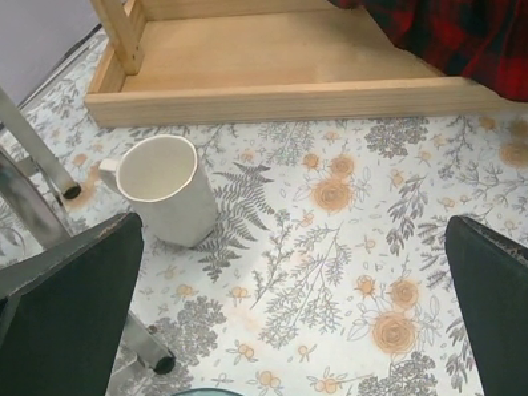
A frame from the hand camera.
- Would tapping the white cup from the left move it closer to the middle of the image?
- yes
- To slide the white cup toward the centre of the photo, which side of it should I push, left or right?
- left
